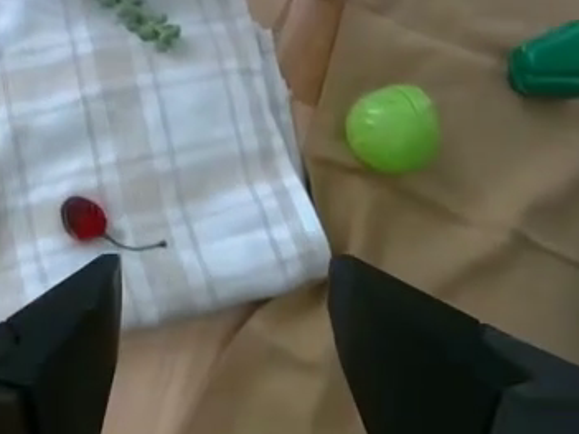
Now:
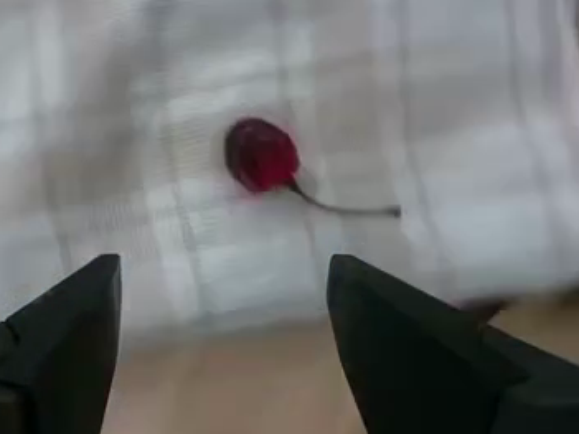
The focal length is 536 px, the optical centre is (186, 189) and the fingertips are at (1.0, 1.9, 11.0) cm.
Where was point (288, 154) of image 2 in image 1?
[99, 216]
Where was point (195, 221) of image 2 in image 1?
[46, 263]
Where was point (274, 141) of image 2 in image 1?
[88, 208]
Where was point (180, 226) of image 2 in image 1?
[37, 267]
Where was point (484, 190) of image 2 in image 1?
[230, 230]
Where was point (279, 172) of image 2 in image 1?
[94, 228]
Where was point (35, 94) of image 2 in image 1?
out of view
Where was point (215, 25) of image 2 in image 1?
[54, 144]
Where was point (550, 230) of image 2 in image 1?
[273, 251]
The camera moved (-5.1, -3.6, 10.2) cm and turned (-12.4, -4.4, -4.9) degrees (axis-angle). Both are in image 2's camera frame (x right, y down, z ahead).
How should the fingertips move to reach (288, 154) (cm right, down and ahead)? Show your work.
In image 1: (99, 216)
Lens distortion: small
Corrected for the turn = (99, 216) rotated by (12.4, 4.4, 4.9) degrees = (143, 94)
Parallax in x = 143 - 288 = -145 px
Pixels from centre = 143 - 186 = -43 px
Depth = (focal length * move right - pixels from centre * move ahead) / parallax = (536 * (-5.1) - (-43) * 10.2) / (-145) = (-2733.6 - (-438.6)) / (-145) = -2295 / (-145) = 15.8 cm
Right of the camera = (x - centre x) * depth / focal length = (288 - 186) * 15.8 / 536 = 3.0 cm
Down from the camera = (y - centre y) * depth / focal length = (154 - 189) * 15.8 / 536 = -1.0 cm
Offset = (right, down, depth) - fingertips = (3.0, -1.0, 15.8) - (1.0, 1.9, 11.0) = (2.0, -2.9, 4.8) cm
Would closing now pinch that exact spot? no
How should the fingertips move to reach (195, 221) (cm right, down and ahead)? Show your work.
In image 1: (46, 263)
Lens distortion: small
Corrected for the turn = (46, 263) rotated by (12.4, 4.4, 4.9) degrees = (89, 136)
Parallax in x = 89 - 195 = -106 px
Pixels from centre = 89 - 186 = -97 px
Depth = (focal length * move right - pixels from centre * move ahead) / parallax = (536 * (-5.1) - (-97) * 10.2) / (-106) = (-2733.6 - (-989.4)) / (-106) = -1744.2 / (-106) = 16.5 cm
Right of the camera = (x - centre x) * depth / focal length = (195 - 186) * 16.5 / 536 = 0.3 cm
Down from the camera = (y - centre y) * depth / focal length = (221 - 189) * 16.5 / 536 = 1.0 cm
Offset = (right, down, depth) - fingertips = (0.3, 1.0, 16.5) - (1.0, 1.9, 11.0) = (-0.7, -0.9, 5.5) cm
Would closing now pinch that exact spot? no
